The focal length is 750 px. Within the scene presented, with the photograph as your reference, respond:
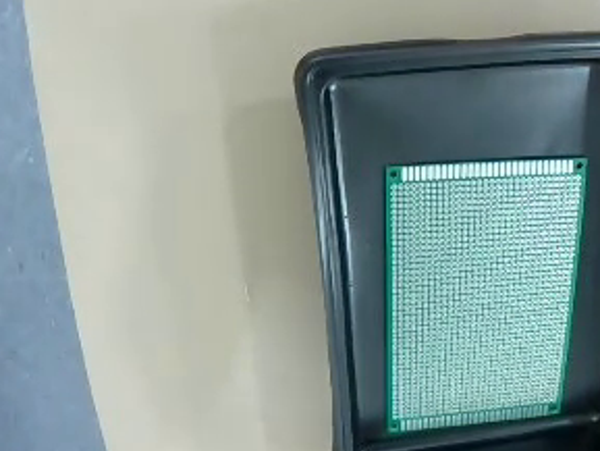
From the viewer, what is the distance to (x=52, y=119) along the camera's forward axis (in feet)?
0.864

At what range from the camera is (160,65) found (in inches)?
10.18

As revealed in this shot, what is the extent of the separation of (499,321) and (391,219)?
66 mm

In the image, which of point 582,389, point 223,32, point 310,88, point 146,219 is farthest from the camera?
point 582,389

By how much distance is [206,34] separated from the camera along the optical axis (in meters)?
0.255

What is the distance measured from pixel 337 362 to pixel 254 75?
4.24 inches

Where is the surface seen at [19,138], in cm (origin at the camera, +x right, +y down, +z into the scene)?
(-43.7, -14.1, 111.0)

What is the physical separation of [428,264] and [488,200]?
34 millimetres

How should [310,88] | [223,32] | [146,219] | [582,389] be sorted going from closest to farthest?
[310,88]
[223,32]
[146,219]
[582,389]

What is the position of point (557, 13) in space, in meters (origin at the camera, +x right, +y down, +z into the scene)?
(0.094, -0.080, 0.258)

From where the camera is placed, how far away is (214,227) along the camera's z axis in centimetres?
28.2

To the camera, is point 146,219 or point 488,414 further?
point 488,414

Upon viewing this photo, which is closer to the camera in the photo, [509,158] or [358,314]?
[509,158]

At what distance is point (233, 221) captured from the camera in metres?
0.281

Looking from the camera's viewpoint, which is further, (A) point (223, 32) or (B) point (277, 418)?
(B) point (277, 418)

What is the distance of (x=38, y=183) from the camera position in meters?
1.141

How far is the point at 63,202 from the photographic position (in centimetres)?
27.5

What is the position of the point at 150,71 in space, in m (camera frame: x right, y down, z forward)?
(-0.053, -0.055, 0.259)

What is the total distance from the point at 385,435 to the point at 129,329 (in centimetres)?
11.9

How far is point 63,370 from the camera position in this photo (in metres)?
1.270

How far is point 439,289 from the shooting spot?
0.293 m

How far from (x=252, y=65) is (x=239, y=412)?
0.146 meters

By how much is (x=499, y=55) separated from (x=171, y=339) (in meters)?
0.167
